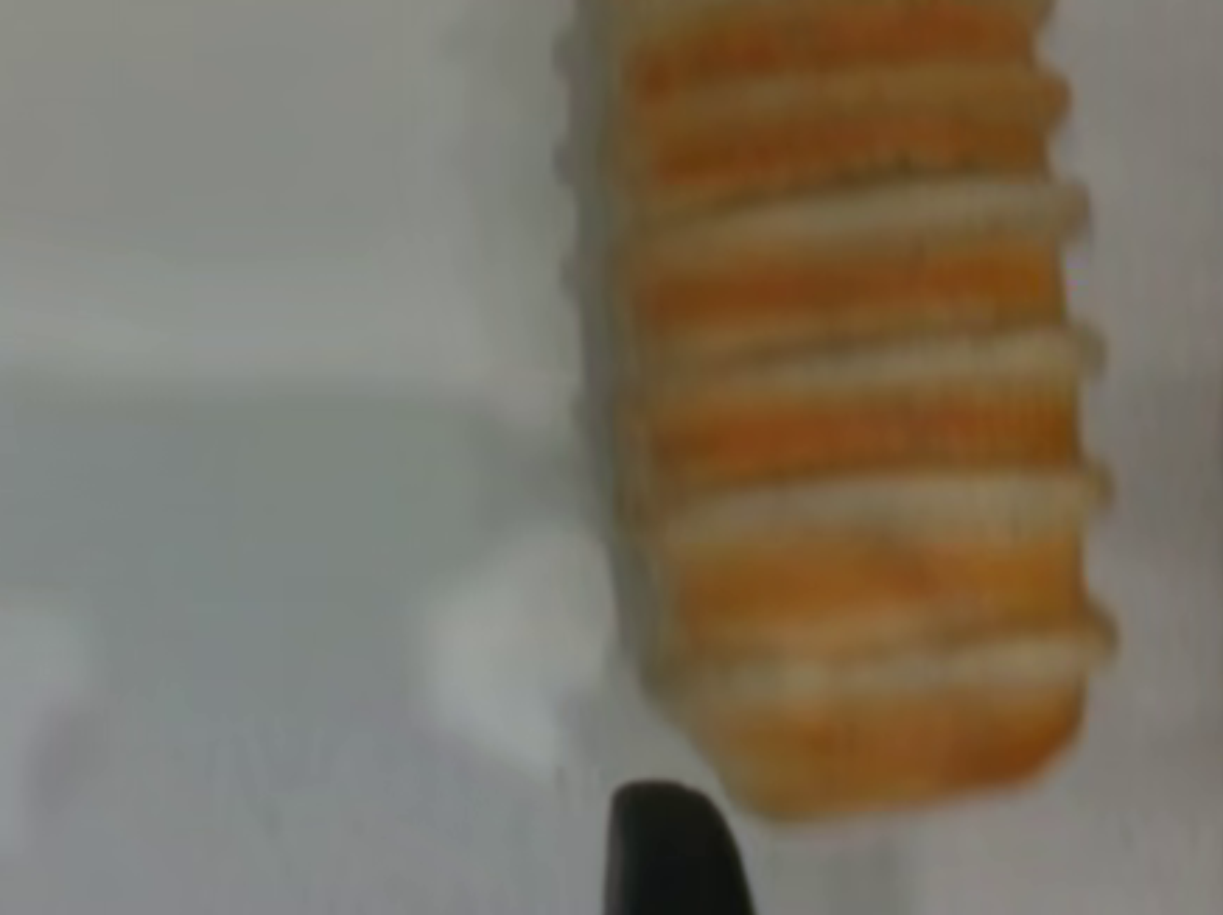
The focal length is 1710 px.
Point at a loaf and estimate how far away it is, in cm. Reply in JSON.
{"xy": [852, 303], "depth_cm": 21.8}
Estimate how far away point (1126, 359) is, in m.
0.263
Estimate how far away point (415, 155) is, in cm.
25.1
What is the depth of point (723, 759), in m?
0.230
